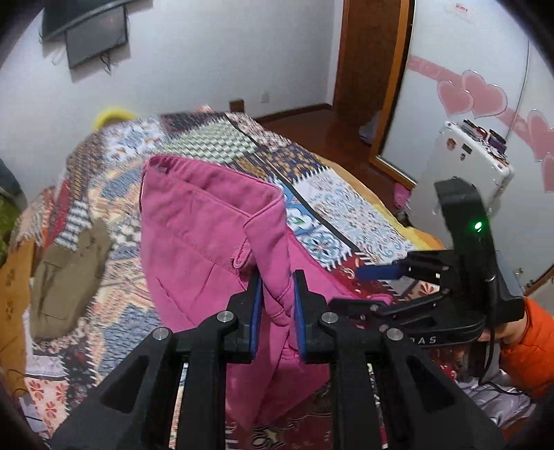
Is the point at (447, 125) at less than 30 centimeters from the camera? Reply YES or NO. NO
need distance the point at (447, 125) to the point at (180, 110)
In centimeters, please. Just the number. 161.0
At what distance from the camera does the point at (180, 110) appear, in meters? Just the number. 1.268
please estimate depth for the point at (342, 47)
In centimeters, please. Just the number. 150.9
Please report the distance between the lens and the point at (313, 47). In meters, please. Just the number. 1.502
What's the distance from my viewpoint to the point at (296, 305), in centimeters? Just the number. 8.9
